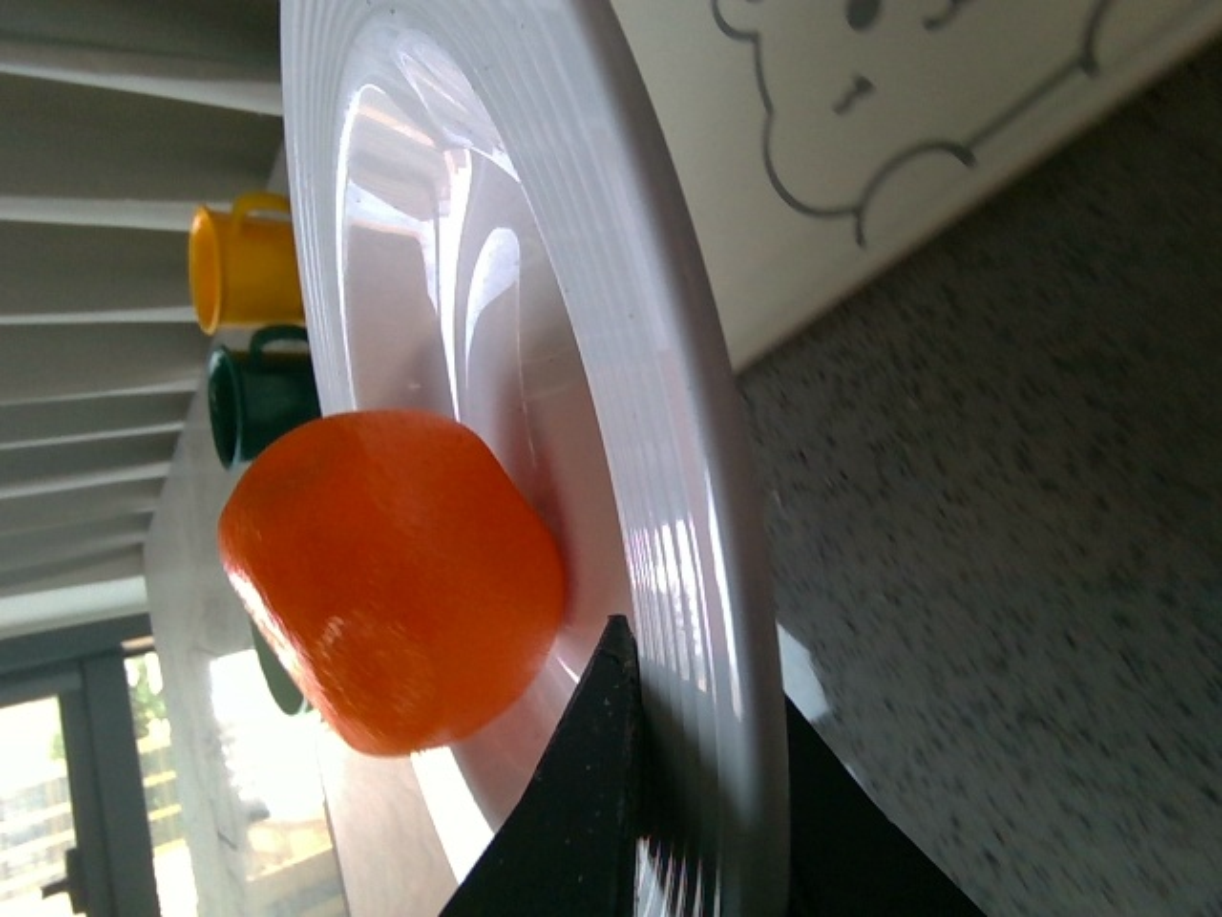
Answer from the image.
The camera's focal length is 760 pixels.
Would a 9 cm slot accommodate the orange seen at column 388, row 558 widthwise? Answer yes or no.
Yes.
